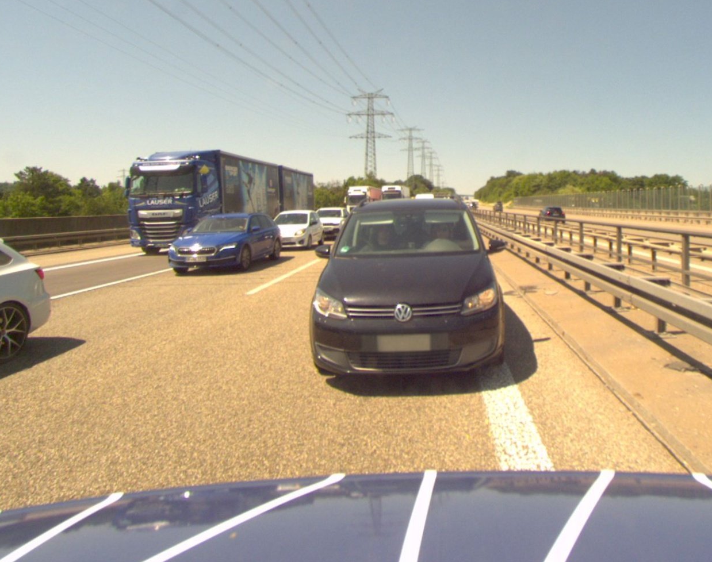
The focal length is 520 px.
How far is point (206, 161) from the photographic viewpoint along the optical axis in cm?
2045

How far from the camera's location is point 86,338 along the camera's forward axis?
7864mm

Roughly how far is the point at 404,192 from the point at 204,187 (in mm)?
44543

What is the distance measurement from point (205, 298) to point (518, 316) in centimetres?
603

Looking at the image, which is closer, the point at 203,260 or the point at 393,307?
the point at 393,307

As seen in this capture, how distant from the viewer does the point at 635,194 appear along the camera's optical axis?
58.1m

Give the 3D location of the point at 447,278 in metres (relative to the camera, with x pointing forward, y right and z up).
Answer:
(4.74, 0.86, 0.03)

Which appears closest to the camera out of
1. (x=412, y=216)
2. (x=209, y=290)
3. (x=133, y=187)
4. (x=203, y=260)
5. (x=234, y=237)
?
(x=412, y=216)

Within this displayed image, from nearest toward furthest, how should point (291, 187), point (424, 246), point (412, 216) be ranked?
point (412, 216), point (424, 246), point (291, 187)

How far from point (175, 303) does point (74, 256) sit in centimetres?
1411

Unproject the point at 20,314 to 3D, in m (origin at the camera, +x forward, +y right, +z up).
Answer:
(6.44, -3.59, -0.30)

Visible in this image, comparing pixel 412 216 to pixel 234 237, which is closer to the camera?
pixel 412 216

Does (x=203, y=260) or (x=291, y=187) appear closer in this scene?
(x=203, y=260)

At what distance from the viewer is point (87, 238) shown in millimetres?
25433

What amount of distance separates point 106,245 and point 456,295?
2560 centimetres

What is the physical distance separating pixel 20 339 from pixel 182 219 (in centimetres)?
1343

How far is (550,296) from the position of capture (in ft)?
27.9

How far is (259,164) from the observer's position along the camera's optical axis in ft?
83.6

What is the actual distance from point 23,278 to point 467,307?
529cm

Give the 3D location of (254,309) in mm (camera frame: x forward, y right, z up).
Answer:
(9171, -1599, -421)

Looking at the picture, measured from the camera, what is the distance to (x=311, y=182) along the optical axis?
35.8 m

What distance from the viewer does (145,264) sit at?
17771 mm

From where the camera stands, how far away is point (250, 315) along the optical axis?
8.66 meters
